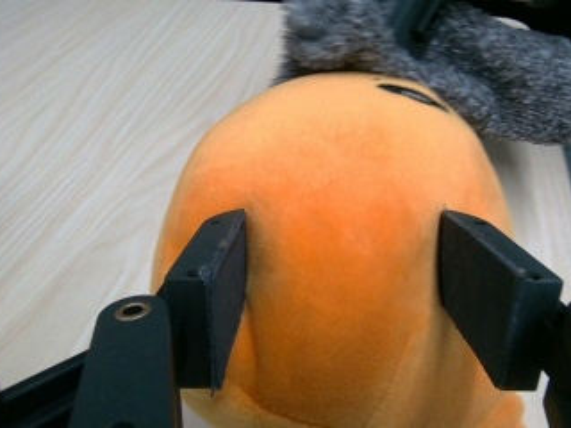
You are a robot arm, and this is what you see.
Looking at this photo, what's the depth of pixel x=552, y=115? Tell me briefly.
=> The estimated depth of pixel x=552, y=115 from the camera is 172mm.
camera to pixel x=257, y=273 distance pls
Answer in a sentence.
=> The distance from the camera to pixel x=257, y=273 comes out to 97mm.
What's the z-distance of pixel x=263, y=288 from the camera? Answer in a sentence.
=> From where the picture was taken, pixel x=263, y=288 is about 96mm away.
